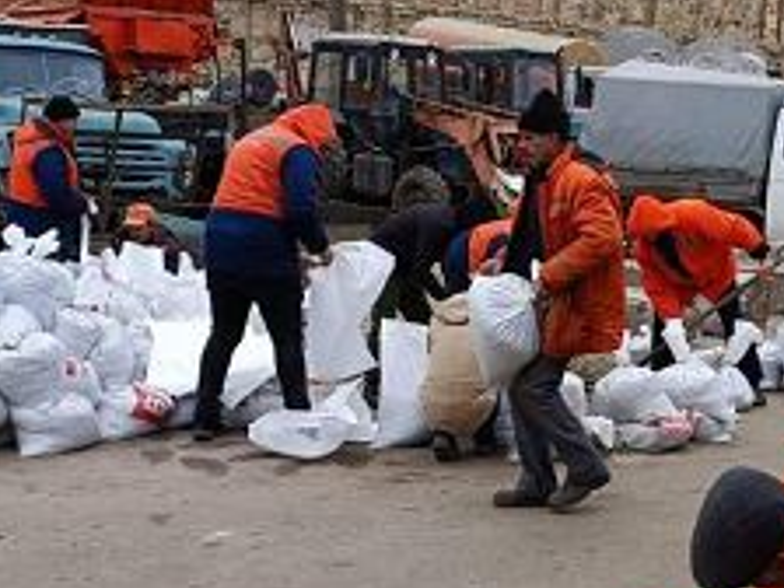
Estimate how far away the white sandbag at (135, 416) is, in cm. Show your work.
Endpoints: (96, 410), (174, 410)
Real size ≈ 34.4 cm
Apparent size = 174 − 96 = 78 px
Focal length ≈ 1580 px
Depth = focal length × real size ÷ apparent size = 1580 × 34.4 ÷ 78 = 696.8 cm
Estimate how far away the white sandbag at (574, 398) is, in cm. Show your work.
Endpoints: (568, 372), (580, 418)
Real size ≈ 20.5 cm
Apparent size = √((580 − 568)² + (418 − 372)²) = 48 px
Depth = focal length × real size ÷ apparent size = 1580 × 20.5 ÷ 48 = 674.8 cm
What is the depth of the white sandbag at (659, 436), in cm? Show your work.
Endpoints: (615, 438), (694, 431)
Real size ≈ 35.6 cm
Apparent size = √((694 − 615)² + (438 − 431)²) = 79 px
Depth = focal length × real size ÷ apparent size = 1580 × 35.6 ÷ 79 = 712.0 cm
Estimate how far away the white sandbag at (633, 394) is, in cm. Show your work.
Endpoints: (589, 409), (677, 409)
Real size ≈ 39.7 cm
Apparent size = 677 − 589 = 88 px
Depth = focal length × real size ÷ apparent size = 1580 × 39.7 ÷ 88 = 712.8 cm
